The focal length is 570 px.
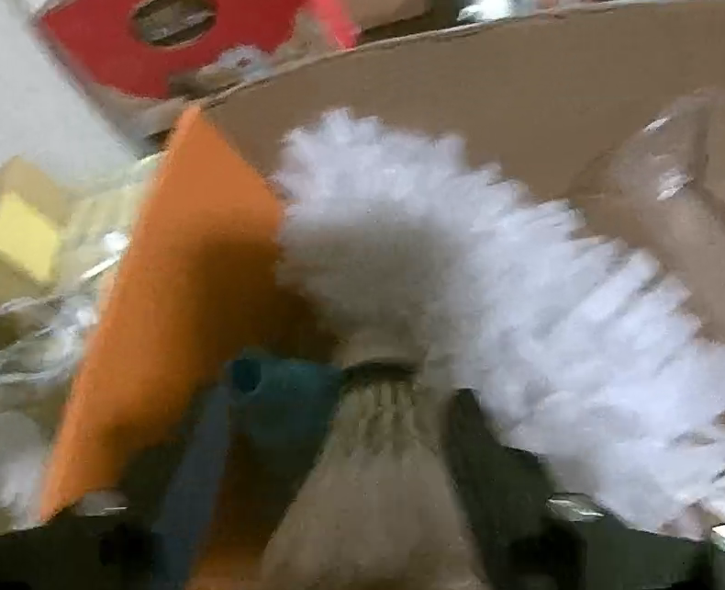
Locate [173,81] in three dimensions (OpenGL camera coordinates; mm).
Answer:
(-233, 262, -636)

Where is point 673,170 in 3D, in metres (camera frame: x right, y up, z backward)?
(0.131, 0.049, -0.208)

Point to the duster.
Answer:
[515,285]

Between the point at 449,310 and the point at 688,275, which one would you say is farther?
the point at 688,275

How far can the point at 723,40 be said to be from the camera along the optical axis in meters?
0.155

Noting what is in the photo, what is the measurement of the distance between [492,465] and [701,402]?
0.085 meters

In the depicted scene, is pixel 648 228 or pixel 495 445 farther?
pixel 648 228

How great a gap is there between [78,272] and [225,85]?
1.273 ft

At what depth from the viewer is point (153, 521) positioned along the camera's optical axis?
7.2 cm

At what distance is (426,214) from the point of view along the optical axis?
0.185m

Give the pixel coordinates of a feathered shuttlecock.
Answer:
(378, 466)

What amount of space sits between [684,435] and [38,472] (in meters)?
0.306

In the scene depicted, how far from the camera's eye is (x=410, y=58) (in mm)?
190

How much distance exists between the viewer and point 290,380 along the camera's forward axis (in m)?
0.166

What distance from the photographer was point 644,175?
0.214 metres

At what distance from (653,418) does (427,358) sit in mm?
66

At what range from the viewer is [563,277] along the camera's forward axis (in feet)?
0.531

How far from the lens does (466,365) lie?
15.3 centimetres
